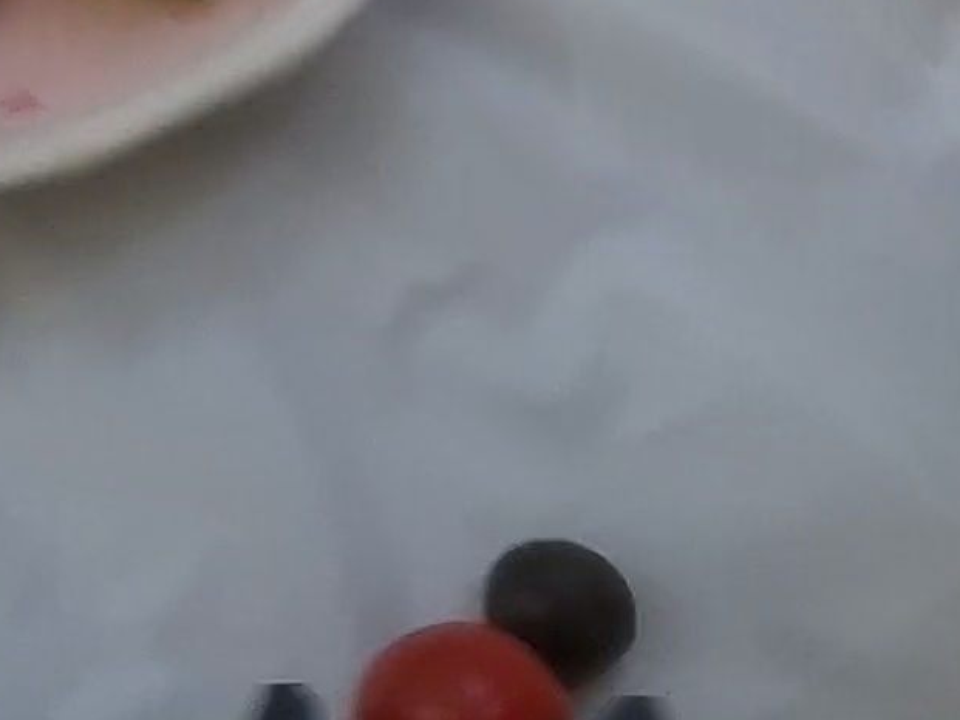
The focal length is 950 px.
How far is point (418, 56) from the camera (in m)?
0.172
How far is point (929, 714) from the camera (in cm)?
14.5
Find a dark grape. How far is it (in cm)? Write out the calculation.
Pixel: (563, 606)
Edges: (503, 553), (625, 656)
Span in pixels = sqrt((625 - 503)^2 + (656 - 553)^2) = 160 px
Physical span ≈ 2.5 cm
Depth = focal length * physical span / span in pixels = 950 * 2.5 / 160 = 14.8 cm
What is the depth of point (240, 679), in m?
0.138
